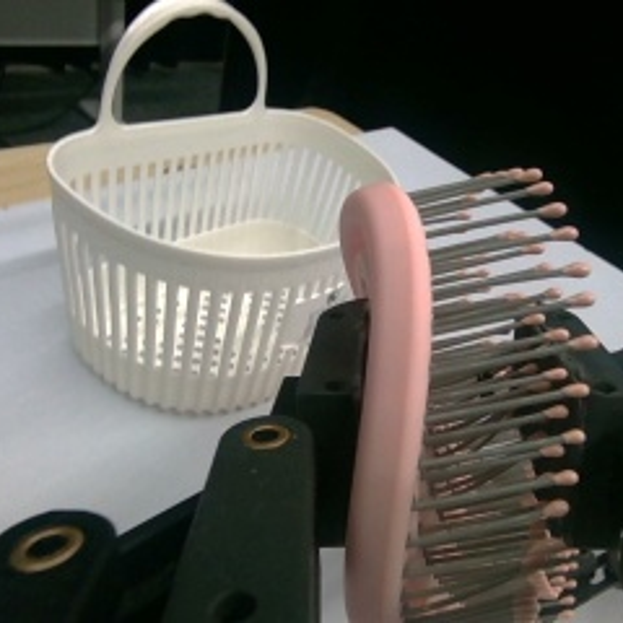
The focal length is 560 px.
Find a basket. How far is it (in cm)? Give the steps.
Location: (198, 201)
Edge pixels: (102, 376), (269, 110)
Apparent size = √((269 - 102)² + (376 - 110)²) = 314 px
Actual size ≈ 16.3 cm
Distance = focal length × actual size / apparent size = 560 × 16.3 / 314 = 29.1 cm
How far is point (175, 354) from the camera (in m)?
0.235
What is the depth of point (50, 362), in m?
0.266
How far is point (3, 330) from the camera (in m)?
0.271
